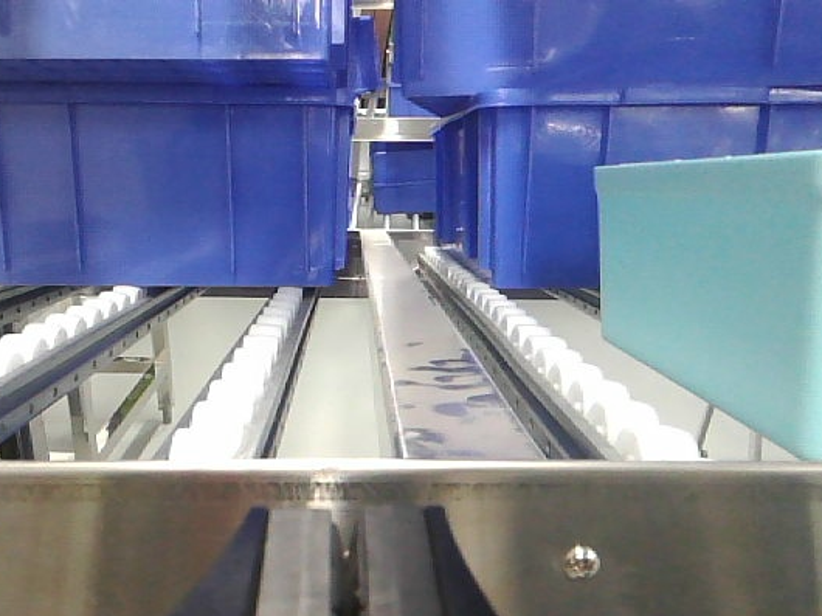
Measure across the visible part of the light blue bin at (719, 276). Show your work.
Physical size ≈ 10.2 cm
Edges: (719, 159), (719, 407)
Apparent size = 407 - 159 = 248 px
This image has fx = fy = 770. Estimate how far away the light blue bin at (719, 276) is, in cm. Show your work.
Depth = focal length * physical size / apparent size = 770 * 10.2 / 248 = 31.7 cm
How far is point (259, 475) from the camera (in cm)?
19.9
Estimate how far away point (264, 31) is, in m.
0.546
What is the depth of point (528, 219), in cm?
66.9
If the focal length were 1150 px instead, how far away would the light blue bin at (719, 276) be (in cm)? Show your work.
Depth = focal length * physical size / apparent size = 1150 * 10.2 / 248 = 47.3 cm
